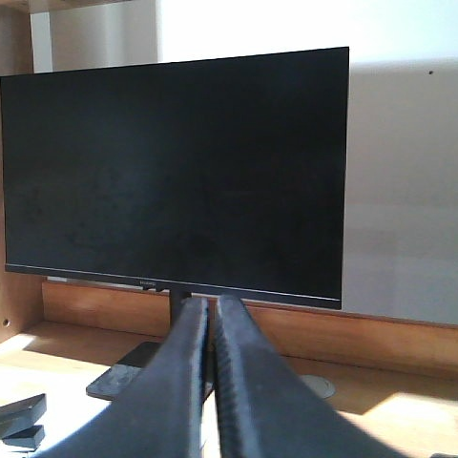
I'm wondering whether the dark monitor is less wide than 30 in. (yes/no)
Yes.
